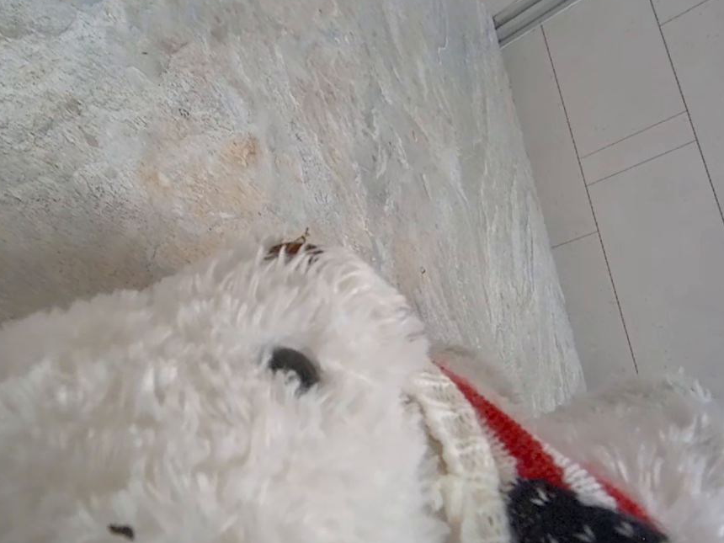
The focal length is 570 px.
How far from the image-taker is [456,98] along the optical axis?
621mm

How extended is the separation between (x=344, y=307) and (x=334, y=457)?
32 millimetres

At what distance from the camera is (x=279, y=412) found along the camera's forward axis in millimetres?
92

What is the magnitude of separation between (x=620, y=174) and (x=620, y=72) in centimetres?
12.7

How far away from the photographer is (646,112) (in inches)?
31.55

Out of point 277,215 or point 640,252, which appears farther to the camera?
point 640,252

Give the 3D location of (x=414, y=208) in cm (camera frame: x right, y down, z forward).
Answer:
(3.6, -4.2, 45.4)

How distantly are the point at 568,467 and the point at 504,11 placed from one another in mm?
864

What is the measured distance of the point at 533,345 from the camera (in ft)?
1.94

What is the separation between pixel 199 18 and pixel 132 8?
0.05 metres

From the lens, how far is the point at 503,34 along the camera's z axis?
35.46 inches

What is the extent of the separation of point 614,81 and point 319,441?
33.20 inches

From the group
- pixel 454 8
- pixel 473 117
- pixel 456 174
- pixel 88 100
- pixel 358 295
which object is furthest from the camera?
pixel 454 8

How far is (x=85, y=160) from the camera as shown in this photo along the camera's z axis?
0.21m

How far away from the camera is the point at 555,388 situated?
0.62 meters

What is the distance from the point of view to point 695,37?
79.1 cm

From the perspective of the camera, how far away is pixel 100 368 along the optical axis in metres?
0.09

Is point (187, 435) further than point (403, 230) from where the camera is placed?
No

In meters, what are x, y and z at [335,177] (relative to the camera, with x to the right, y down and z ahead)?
(-0.020, -0.053, 0.366)

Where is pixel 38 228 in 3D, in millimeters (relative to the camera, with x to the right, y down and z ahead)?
(-112, -14, 182)

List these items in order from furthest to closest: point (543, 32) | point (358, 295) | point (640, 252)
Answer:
point (543, 32), point (640, 252), point (358, 295)

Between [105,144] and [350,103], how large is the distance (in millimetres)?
224

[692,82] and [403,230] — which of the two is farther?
[692,82]
